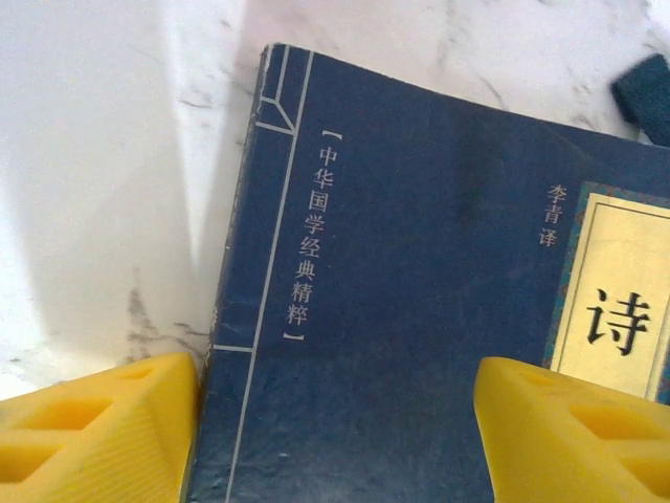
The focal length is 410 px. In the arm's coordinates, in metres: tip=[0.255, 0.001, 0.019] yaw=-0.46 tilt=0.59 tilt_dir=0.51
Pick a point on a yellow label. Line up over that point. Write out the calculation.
Yellow label: pixel (612, 329)
Where the gripper would land: (337, 377)
Gap right in the picture: about 0.073 m
Gap up in the picture: about 0.010 m
Picture right, in the arm's axes = (cos(yaw), sin(yaw)) = (cos(-0.46), sin(-0.46)) = (0.896, -0.444)
Picture up, in the arm's axes = (-sin(yaw), cos(yaw)) = (0.444, 0.896)
Move = gap right * picture right + gap up * picture up = 0.073 * (0.896, -0.444) + 0.010 * (0.444, 0.896) = (0.070, -0.023) m
Goal = tip + move = (0.255, 0.001) + (0.070, -0.023) = (0.325, -0.022) m
Length of the move = sqrt(0.070^2 + (-0.023)^2) = 0.074 m
Lined up to begin with (within 0.02 m)? 0.074 >= 0.02, so no
